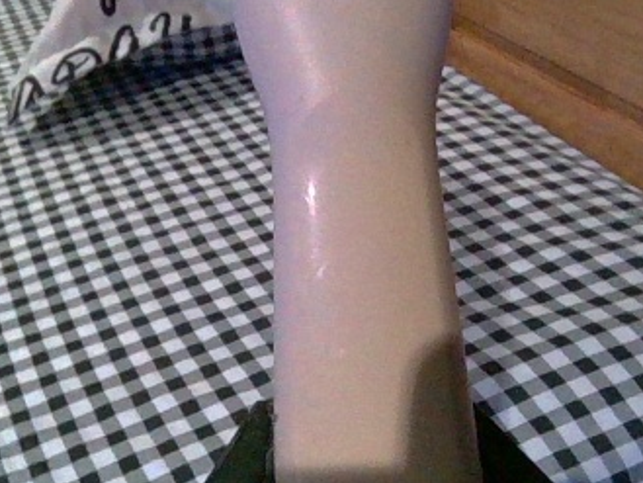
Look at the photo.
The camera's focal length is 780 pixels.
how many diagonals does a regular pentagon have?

a regular pentagon has five diagonals.

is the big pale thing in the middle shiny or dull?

it's shiny, with bright glints of light on its surface.

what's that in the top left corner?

it's a piece of white fabric with black lettering, maybe a pillow or cushion.

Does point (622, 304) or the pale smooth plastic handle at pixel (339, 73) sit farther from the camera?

Point (622, 304)

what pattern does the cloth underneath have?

it has a black, white and grey gingham check.

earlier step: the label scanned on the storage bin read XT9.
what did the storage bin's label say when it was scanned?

it said XT9.

